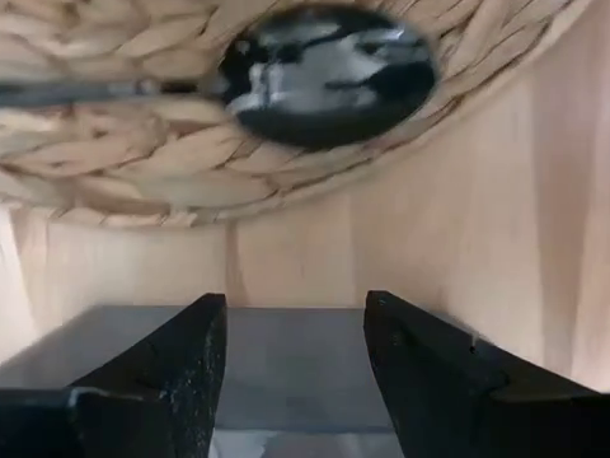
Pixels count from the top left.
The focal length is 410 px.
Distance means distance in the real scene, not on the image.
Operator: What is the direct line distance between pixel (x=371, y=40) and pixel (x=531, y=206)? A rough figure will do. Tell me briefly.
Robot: Around 10 centimeters, point to point.
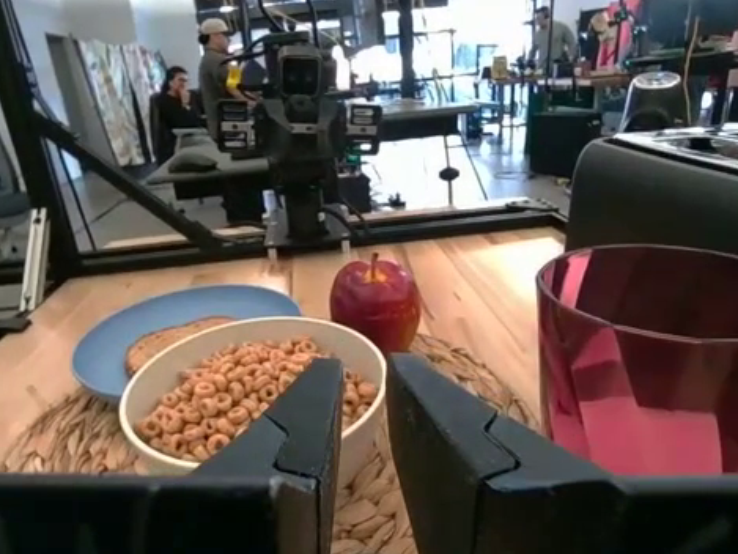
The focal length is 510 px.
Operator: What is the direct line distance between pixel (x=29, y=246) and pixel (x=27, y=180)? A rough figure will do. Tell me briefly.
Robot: Around 9 centimeters, point to point.
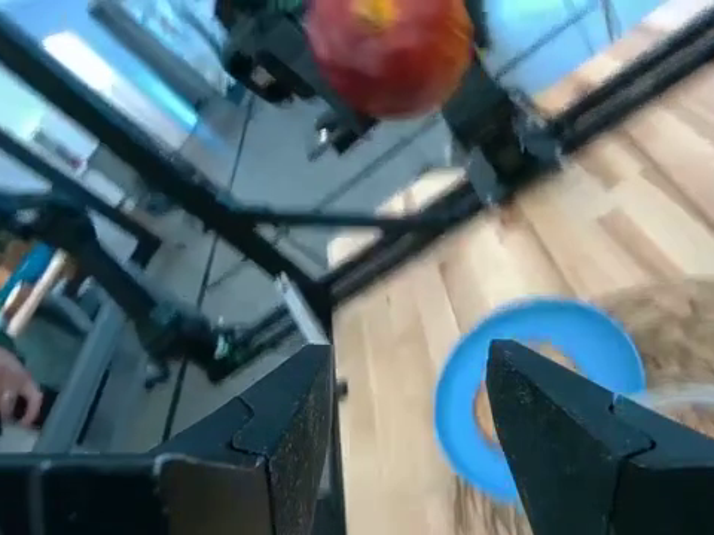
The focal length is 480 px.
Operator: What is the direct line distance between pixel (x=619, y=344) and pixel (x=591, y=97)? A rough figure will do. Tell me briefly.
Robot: Around 40 centimeters, point to point.
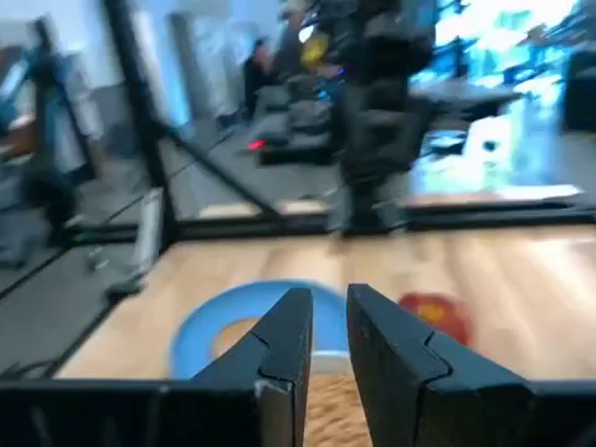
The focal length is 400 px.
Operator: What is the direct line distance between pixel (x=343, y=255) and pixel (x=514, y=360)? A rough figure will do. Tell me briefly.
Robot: Around 29 centimeters, point to point.
